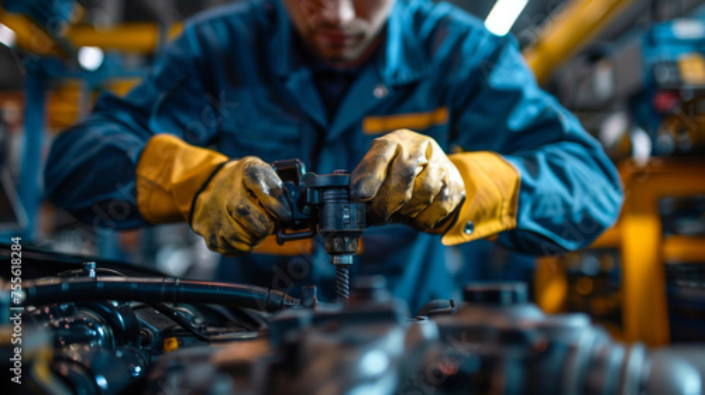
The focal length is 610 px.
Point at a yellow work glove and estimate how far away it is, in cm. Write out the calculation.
Position in the image: (210, 193)
Edges: (137, 167), (286, 220)
Span in pixels = √((286 - 137)² + (220 - 167)²) = 158 px
Actual span ≈ 17.3 cm
Depth = focal length · actual span / span in pixels = 610 · 17.3 / 158 = 66.8 cm
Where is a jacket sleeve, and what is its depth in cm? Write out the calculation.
Position in the image: (529, 158)
Edges: (473, 45), (577, 246)
Span in pixels = √((577 - 473)² + (246 - 45)²) = 226 px
Actual span ≈ 30.4 cm
Depth = focal length · actual span / span in pixels = 610 · 30.4 / 226 = 82.1 cm
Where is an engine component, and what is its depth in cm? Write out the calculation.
Position in the image: (323, 216)
Edges: (295, 160), (348, 298)
Span in pixels = √((348 - 295)² + (298 - 160)²) = 148 px
Actual span ≈ 12.8 cm
Depth = focal length · actual span / span in pixels = 610 · 12.8 / 148 = 52.8 cm
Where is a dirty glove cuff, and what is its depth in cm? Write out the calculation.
Position in the image: (484, 196)
Edges: (474, 239), (494, 154)
Span in pixels = √((494 - 474)² + (239 - 154)²) = 87 px
Actual span ≈ 9.9 cm
Depth = focal length · actual span / span in pixels = 610 · 9.9 / 87 = 69.4 cm
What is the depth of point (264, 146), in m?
0.939
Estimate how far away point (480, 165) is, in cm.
70.3
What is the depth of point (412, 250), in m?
0.934
